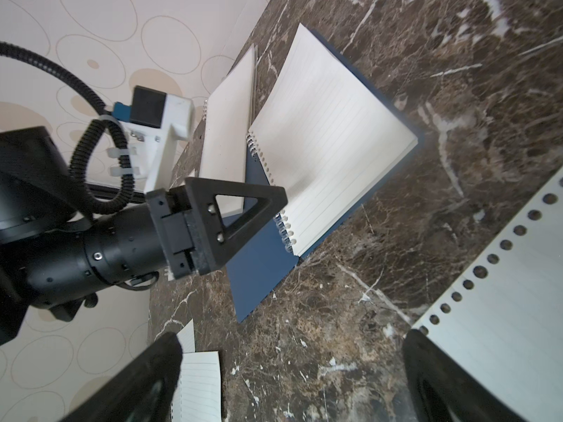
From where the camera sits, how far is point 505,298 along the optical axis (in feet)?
0.400

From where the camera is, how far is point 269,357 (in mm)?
266

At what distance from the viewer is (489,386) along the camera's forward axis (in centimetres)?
12.3

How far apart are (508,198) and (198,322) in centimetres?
44.8

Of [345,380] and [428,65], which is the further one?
[345,380]

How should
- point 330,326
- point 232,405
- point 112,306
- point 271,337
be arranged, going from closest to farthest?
point 330,326
point 271,337
point 232,405
point 112,306

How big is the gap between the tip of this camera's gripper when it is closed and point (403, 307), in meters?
0.106

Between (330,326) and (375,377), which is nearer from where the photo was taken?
(375,377)

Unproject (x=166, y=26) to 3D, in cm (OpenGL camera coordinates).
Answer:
(-20.6, 31.2, -43.4)

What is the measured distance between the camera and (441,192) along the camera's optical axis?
15.3 centimetres

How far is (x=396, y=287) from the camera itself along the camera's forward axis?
16.8 cm

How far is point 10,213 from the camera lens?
0.151 m

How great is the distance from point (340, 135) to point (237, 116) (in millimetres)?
231

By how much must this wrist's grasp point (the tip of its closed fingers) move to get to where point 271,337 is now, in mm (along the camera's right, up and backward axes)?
(-15, -82, -171)

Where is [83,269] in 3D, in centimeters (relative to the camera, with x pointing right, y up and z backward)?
(-14.6, -4.0, -18.1)

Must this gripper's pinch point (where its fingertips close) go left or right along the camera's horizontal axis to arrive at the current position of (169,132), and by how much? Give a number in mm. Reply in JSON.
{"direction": "left", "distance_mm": 99}

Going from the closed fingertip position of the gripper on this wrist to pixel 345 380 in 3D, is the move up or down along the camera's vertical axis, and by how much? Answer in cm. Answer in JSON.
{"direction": "down", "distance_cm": 7.8}

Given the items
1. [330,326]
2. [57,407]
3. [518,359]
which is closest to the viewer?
[518,359]

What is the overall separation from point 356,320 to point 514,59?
18.9 centimetres

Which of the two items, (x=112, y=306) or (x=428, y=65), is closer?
(x=428, y=65)

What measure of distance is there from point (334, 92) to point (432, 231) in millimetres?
160

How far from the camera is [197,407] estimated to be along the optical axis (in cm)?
38.2

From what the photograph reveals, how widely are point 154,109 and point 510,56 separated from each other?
0.249 metres

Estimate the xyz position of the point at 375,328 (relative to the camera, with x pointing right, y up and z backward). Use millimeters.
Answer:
(71, -82, -176)

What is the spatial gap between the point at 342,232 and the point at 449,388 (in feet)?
0.481

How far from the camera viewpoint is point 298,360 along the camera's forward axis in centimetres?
23.2

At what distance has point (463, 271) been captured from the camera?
0.138 metres
